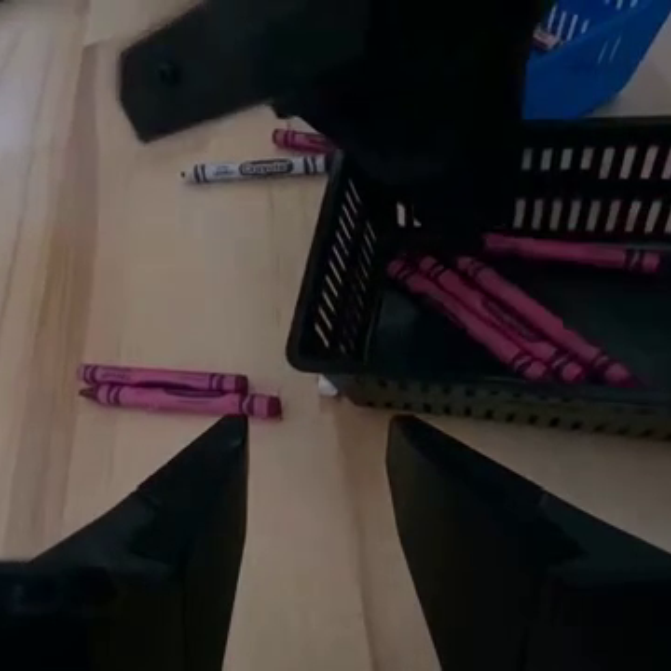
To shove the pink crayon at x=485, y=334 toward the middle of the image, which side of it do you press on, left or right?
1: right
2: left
1
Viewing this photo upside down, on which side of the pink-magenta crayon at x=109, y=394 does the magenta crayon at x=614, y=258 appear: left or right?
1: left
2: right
1
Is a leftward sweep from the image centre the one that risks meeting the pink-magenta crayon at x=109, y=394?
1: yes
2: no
1
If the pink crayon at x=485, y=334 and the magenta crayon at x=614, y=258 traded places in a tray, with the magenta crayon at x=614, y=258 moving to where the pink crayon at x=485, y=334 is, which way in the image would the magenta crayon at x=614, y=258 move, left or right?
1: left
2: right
1
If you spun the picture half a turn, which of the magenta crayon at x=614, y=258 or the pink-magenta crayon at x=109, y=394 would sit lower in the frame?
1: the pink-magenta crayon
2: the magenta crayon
2
